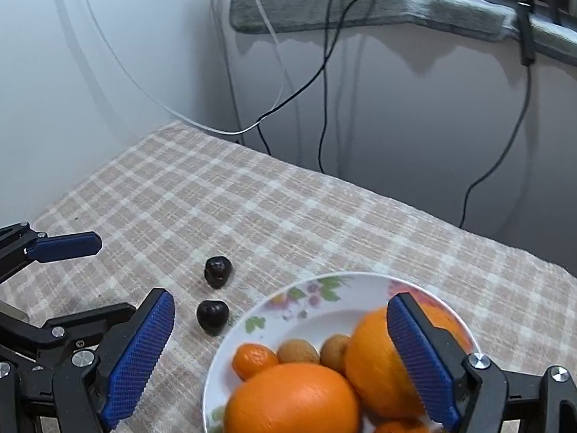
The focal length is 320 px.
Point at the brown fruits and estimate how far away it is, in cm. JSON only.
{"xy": [298, 353], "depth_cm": 18.3}
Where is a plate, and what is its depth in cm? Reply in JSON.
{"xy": [317, 297], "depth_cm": 21.8}
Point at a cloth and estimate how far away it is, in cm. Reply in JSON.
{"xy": [327, 220], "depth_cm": 30.6}
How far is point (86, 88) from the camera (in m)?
0.371
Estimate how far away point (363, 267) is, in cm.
26.3
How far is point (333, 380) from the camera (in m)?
0.145
